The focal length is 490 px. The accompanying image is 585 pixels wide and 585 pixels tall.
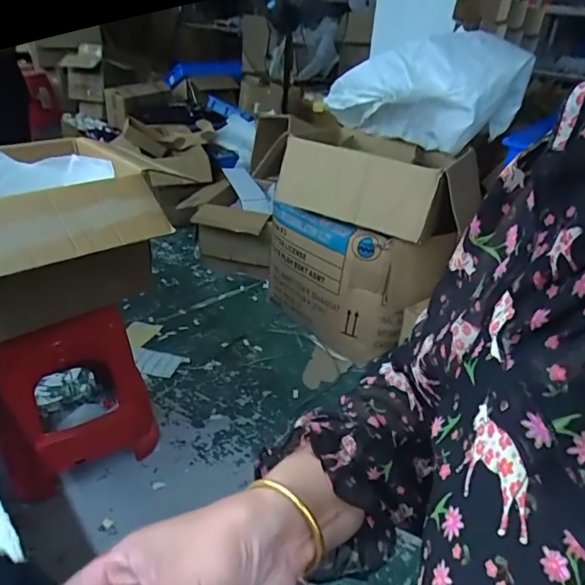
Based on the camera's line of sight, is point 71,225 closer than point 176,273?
Yes

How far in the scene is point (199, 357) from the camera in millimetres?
1782

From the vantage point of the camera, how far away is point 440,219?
1.472 meters

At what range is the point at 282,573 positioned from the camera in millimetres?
281

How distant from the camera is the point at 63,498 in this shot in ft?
4.042

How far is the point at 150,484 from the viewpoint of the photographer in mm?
1315

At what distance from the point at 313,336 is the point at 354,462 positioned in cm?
152.6

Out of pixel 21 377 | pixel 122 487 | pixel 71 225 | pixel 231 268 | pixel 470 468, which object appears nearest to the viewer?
pixel 470 468

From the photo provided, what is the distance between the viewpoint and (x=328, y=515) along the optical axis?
0.312 metres

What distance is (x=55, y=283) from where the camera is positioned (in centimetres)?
138.7

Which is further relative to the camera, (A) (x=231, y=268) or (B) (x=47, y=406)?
(A) (x=231, y=268)

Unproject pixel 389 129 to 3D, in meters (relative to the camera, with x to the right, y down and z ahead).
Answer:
(0.336, -0.563, 1.684)

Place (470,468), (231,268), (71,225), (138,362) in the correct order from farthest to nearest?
(231,268)
(138,362)
(71,225)
(470,468)

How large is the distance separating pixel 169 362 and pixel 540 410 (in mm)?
1688

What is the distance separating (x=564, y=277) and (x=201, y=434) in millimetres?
1385

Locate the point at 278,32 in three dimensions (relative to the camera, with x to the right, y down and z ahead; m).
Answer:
(-0.074, -1.392, 2.618)

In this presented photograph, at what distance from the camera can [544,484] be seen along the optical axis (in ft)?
0.599

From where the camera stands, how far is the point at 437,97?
153.7cm

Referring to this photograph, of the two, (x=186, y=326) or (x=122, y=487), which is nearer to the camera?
(x=122, y=487)

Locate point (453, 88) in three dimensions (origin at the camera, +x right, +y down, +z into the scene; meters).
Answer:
(0.496, -0.629, 1.502)

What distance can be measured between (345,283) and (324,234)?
186mm

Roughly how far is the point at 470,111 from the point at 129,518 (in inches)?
60.47

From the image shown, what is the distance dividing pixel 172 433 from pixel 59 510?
357mm
